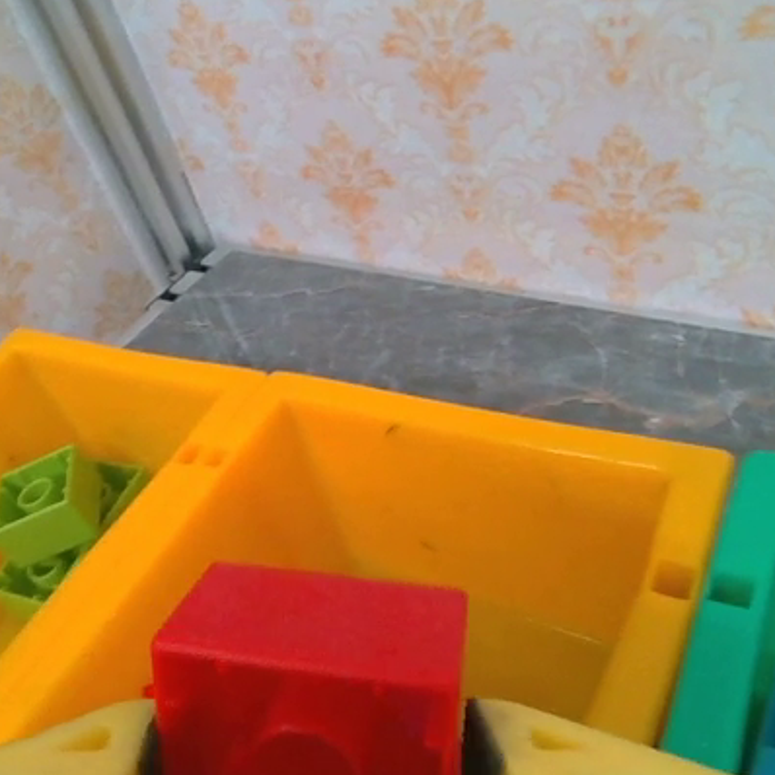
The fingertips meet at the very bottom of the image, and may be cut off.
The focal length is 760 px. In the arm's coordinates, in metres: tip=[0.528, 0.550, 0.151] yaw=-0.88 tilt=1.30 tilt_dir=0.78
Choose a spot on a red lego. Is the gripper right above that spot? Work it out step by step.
Red lego: at (310, 750)
Where the gripper would land: (324, 737)
Error right in the picture ≈ 0.004 m
Error up in the picture ≈ -0.010 m
Picture right, in the arm's axes = (cos(yaw), sin(yaw)) = (cos(-0.88), sin(-0.88)) = (0.637, -0.771)
Picture up, in the arm's axes = (-sin(yaw), cos(yaw)) = (0.771, 0.637)
Move = error right × picture right + error up × picture up = 0.004 × (0.637, -0.771) + (-0.010) × (0.771, 0.637) = (-0.005, -0.009) m
Goal = tip + move = (0.528, 0.550) + (-0.005, -0.009) = (0.523, 0.541) m
Distance to move = √((-0.005)² + (-0.009)²) = 0.010 m
Lined up (within 0.02 m)? 0.010 < 0.02, so yes
